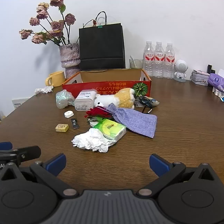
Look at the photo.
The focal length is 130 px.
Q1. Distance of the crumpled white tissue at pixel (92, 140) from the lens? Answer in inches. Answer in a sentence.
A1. In this image, the depth of the crumpled white tissue at pixel (92, 140) is roughly 9.8 inches.

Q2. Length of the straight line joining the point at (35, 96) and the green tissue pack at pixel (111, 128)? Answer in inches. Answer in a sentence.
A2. The estimated distance from the green tissue pack at pixel (111, 128) to the point at (35, 96) is 20.9 inches.

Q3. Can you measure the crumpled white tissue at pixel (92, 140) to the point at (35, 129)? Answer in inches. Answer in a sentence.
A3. The segment joining the crumpled white tissue at pixel (92, 140) and the point at (35, 129) has a length of 8.4 inches.

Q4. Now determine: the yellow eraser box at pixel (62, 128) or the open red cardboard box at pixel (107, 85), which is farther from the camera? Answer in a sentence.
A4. Ranking the yellow eraser box at pixel (62, 128) and the open red cardboard box at pixel (107, 85) by depth, the farther comes out as the open red cardboard box.

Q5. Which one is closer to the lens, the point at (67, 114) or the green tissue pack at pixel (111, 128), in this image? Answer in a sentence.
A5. Of the point at (67, 114) and the green tissue pack at pixel (111, 128), the shallower in depth is the green tissue pack at pixel (111, 128).

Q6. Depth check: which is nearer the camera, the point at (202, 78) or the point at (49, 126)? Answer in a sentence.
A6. From the camera's viewpoint, the closer of the point at (202, 78) and the point at (49, 126) is the point at (49, 126).

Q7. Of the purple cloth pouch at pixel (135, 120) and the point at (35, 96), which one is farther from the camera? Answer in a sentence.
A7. Depth comparison of the point at (35, 96) and the purple cloth pouch at pixel (135, 120): the farther is the point at (35, 96).

